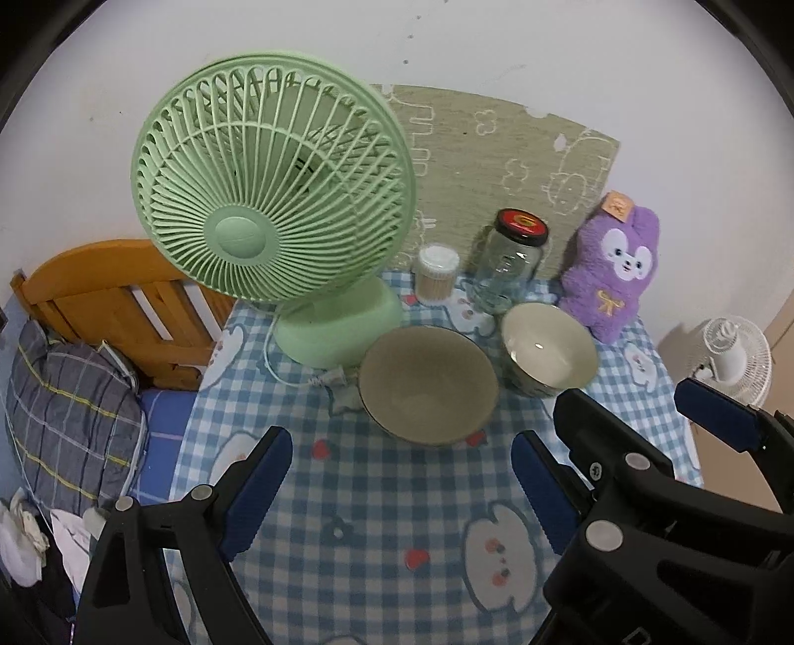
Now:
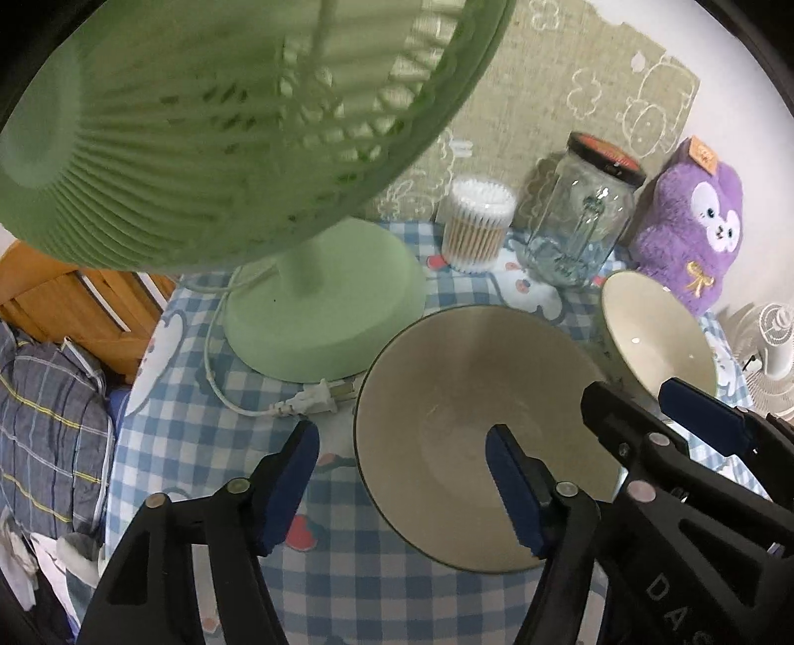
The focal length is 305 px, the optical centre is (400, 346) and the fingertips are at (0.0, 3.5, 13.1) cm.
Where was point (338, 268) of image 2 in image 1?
[348, 304]
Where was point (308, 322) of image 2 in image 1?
[330, 335]
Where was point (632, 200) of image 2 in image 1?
[540, 254]
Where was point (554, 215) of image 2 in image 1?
[491, 265]
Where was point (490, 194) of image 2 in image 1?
[443, 257]
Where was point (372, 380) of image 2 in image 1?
[363, 369]
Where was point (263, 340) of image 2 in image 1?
[301, 344]
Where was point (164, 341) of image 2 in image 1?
[230, 343]
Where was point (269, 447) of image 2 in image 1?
[307, 403]
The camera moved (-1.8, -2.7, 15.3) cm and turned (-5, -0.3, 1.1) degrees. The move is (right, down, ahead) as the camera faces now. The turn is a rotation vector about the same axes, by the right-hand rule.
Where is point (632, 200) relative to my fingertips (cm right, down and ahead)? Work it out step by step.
In image 1: (540, 254)
Lens distortion: too large to triangulate
Depth by eye ≈ 17.2 cm
Right of the camera ≈ 18.8 cm
Down from the camera ≈ -11.9 cm
Offset = (right, down, depth) - fingertips = (18.8, -11.9, 17.2) - (0.0, 3.5, 13.1) = (18.8, -15.4, 4.1) cm
If I closed now, would that point be between the fingertips? no
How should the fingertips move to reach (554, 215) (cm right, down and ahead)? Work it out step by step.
In image 1: (491, 265)
Lens distortion: too large to triangulate
Depth by eye ≈ 21.0 cm
Right of the camera ≈ 12.6 cm
Down from the camera ≈ -10.8 cm
Offset = (right, down, depth) - fingertips = (12.6, -10.8, 21.0) - (0.0, 3.5, 13.1) = (12.6, -14.3, 7.9) cm
If I closed now, would that point be between the fingertips? no
